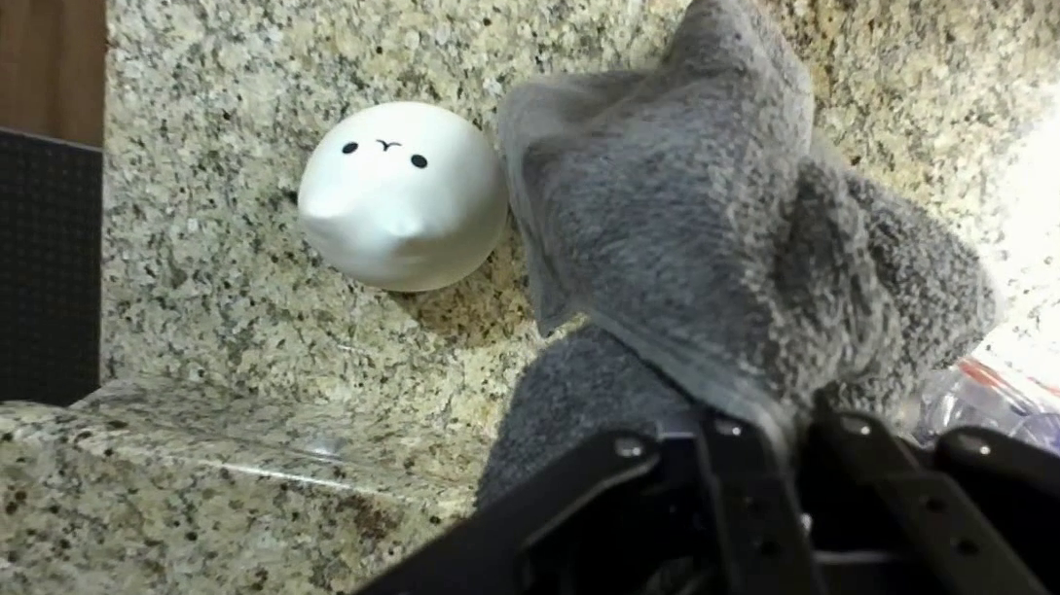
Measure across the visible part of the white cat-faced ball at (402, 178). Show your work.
Real size ≈ 11.1 cm
Endpoints: (402, 101), (402, 292)
Apparent size = 292 − 101 = 191 px
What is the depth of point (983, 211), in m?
0.530
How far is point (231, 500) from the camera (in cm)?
44.8
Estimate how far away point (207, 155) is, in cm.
49.4
